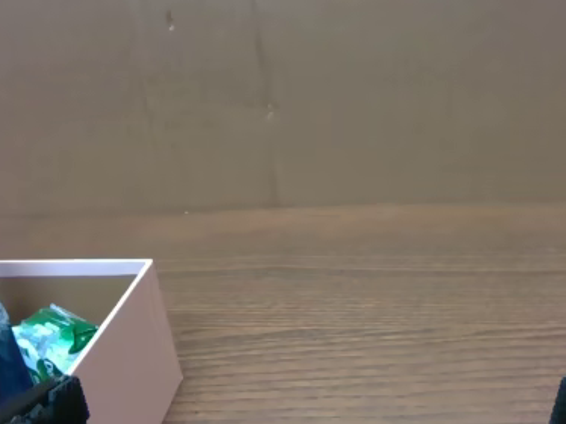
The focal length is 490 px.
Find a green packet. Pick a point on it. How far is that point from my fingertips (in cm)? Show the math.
Where the fingertips would meet: pixel (310, 405), depth ~ 9.5 cm
Green packet: pixel (55, 333), depth ~ 27.6 cm
Ahead = object depth - fingertip depth = 27.6 - 9.5 = 18.1 cm
Right of the fingertips ~ -14.5 cm
Down from the fingertips ~ 2.7 cm
Distance = sqrt(ahead**2 + right**2 + down**2) = sqrt(18.1**2 + (-14.5)**2 + 2.7**2) = 23.3 cm
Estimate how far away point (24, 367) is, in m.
0.286
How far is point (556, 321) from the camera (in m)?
0.396
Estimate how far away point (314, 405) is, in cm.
33.6
